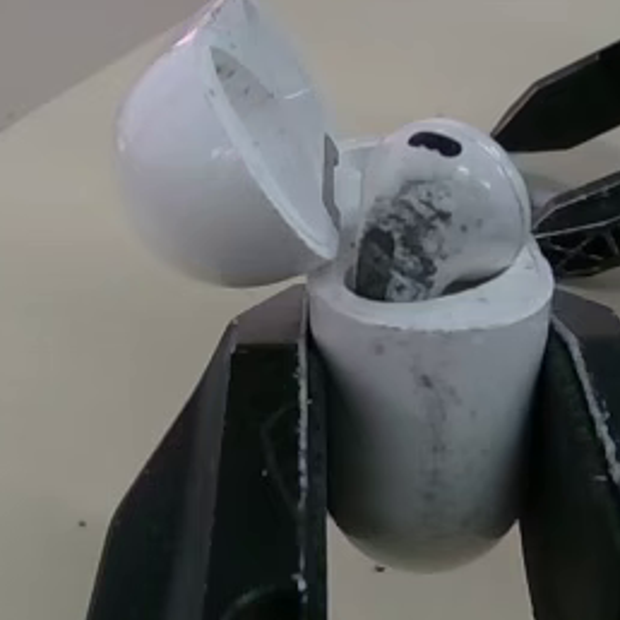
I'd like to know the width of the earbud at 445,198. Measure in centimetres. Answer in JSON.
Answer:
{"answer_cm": 1.4}
